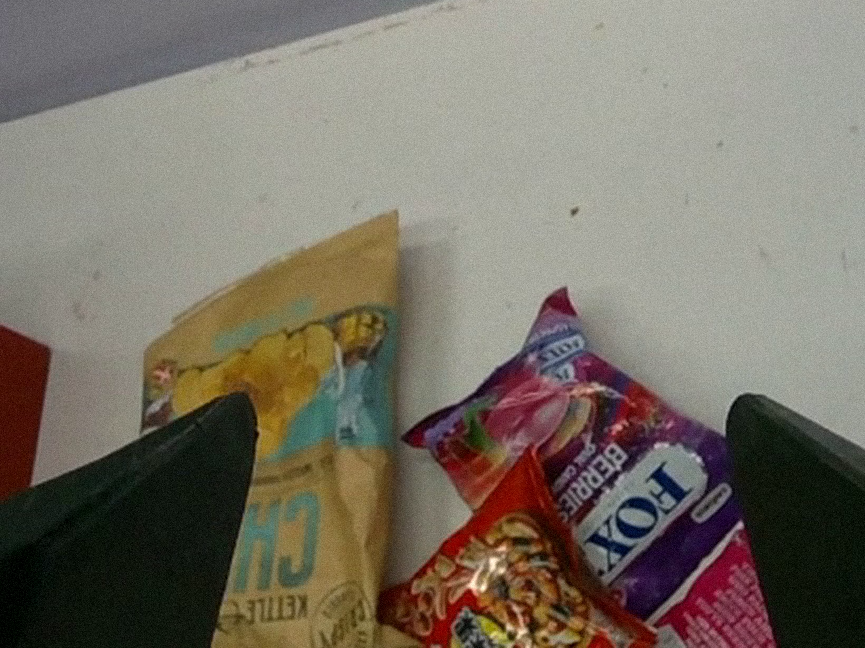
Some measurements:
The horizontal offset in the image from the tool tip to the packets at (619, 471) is 6 cm to the right.
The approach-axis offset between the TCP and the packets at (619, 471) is 12 cm.
